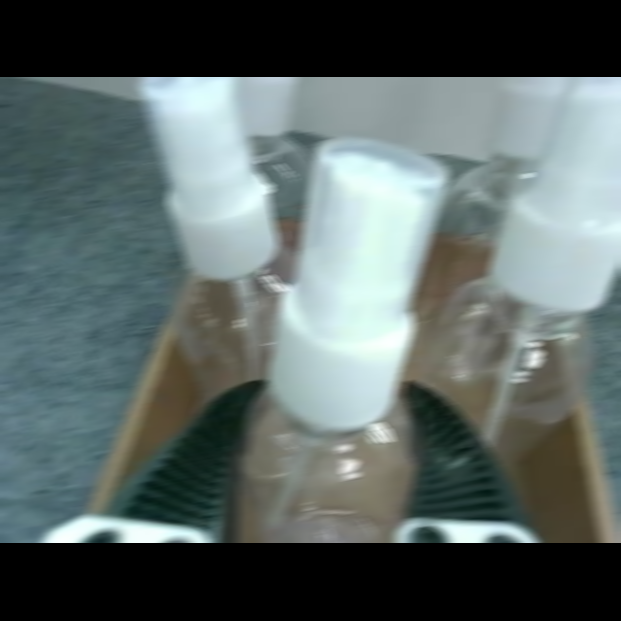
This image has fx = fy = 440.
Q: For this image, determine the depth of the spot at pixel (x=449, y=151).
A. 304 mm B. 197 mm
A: A
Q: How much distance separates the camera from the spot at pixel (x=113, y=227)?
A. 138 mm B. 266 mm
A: B
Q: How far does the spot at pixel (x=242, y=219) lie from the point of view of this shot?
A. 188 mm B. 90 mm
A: B
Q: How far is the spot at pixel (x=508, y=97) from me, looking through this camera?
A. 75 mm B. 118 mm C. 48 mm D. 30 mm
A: B
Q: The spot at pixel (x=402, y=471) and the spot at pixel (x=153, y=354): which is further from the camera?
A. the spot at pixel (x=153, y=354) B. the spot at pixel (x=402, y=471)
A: A
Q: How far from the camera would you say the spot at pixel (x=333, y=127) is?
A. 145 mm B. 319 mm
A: B
